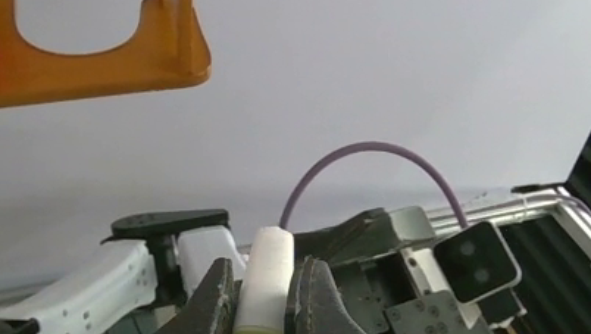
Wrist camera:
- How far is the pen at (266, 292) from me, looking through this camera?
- ~0.121 m
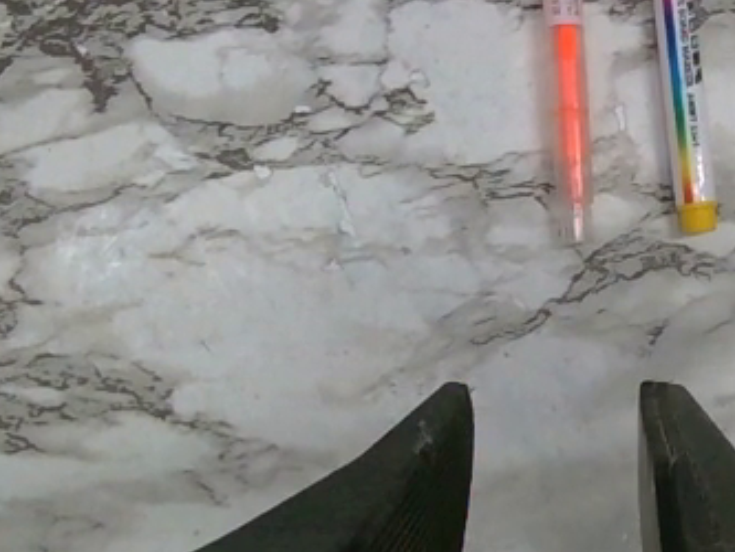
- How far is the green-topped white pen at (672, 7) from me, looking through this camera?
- ~0.231 m
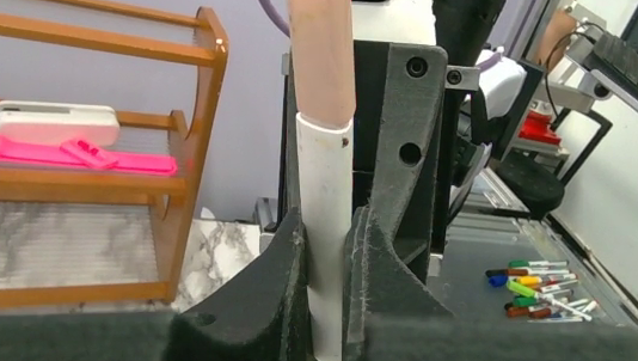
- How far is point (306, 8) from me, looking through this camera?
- ~0.087 m
